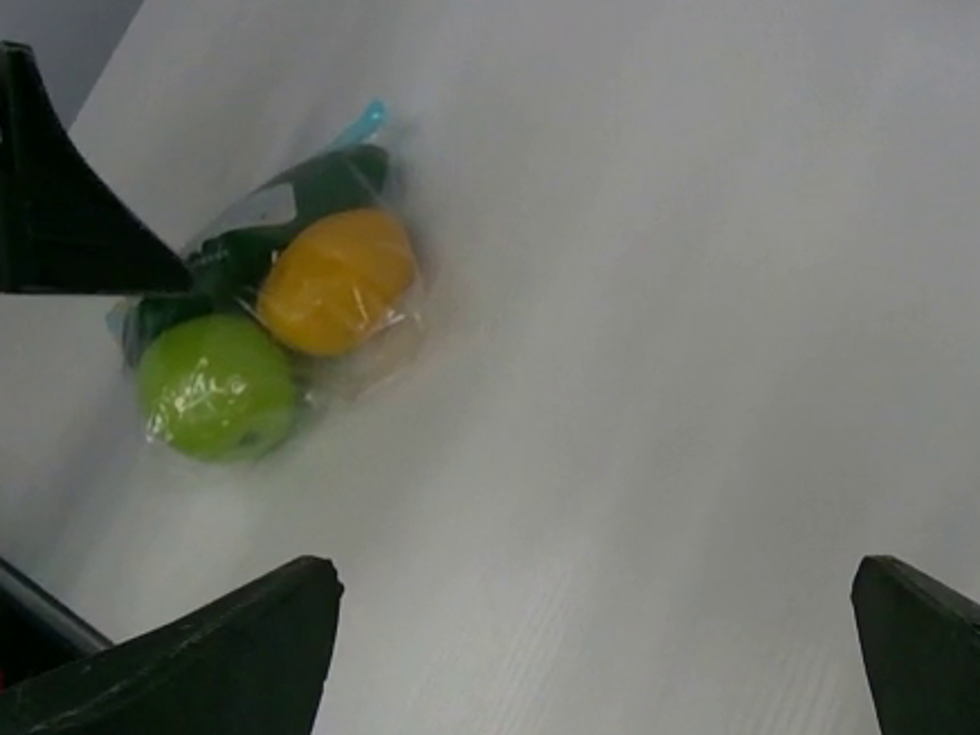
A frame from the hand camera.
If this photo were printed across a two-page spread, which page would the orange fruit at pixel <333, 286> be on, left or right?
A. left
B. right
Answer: A
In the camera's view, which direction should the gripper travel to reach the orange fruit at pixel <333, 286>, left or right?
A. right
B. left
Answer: B
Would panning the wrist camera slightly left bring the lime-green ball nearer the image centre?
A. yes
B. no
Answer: A
